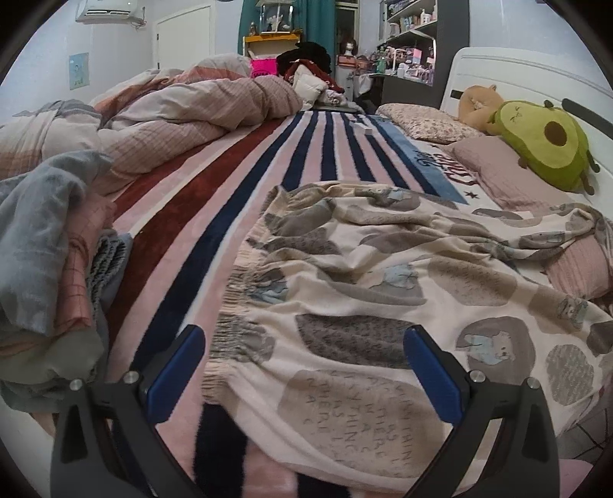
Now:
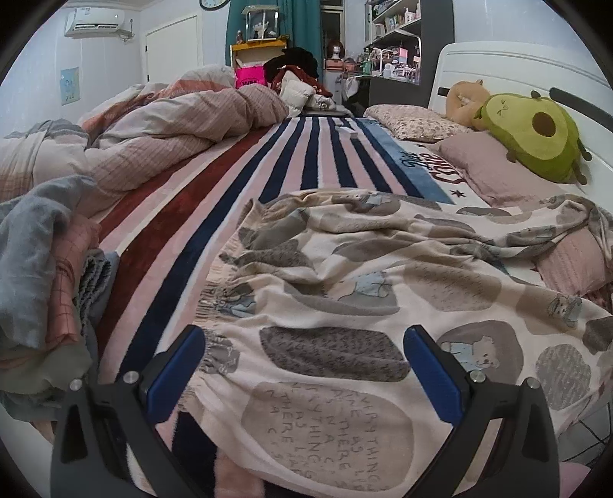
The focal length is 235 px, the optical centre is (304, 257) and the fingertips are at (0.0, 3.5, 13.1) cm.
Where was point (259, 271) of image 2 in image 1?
[291, 257]
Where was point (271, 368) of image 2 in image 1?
[308, 356]
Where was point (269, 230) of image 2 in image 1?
[297, 217]
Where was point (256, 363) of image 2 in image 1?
[293, 350]
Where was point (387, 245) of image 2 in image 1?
[412, 239]
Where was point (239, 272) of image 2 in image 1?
[269, 257]
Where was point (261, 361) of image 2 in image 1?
[296, 349]
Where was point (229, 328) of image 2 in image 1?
[262, 314]
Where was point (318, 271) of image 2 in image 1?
[348, 260]
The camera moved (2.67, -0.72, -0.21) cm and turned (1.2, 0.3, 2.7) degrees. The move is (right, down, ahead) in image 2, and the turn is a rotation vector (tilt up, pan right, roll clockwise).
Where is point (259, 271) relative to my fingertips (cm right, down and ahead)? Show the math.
Same point in image 1: (291, 257)
Lens distortion: small
Corrected for the turn = (291, 257) rotated by (-1.2, -0.3, -2.7) degrees = (290, 263)
Disparity in x = 290 - 259 = 31 px
Pixels from centre = 290 - 304 = -14 px
Depth = (focal length × move right - pixels from centre × move ahead) / disparity = (235 × 2.67 - (-14) × (-0.21)) / 31 = (627.45 - 2.94) / 31 = 624.51 / 31 = 20.1 cm
Right of the camera = (x - centre x) × depth / focal length = (259 - 304) × 20.1 / 235 = -3.8 cm
Down from the camera = (y - centre y) × depth / focal length = (271 - 257) × 20.1 / 235 = 1.2 cm
Offset = (right, down, depth) - fingertips = (-3.8, 1.2, 20.1) - (0.0, 3.5, 13.1) = (-3.8, -2.3, 7.0) cm
Would the fingertips close on that exact spot? no
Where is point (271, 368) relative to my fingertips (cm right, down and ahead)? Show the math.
Same point in image 1: (308, 356)
Lens distortion: too large to triangulate
Estimated depth ≈ 14.1 cm
Right of the camera ≈ -2.2 cm
Down from the camera ≈ 7.3 cm
Offset = (right, down, depth) - fingertips = (-2.2, 7.3, 14.1) - (0.0, 3.5, 13.1) = (-2.2, 3.8, 1.0) cm
Would the fingertips close on that exact spot? no
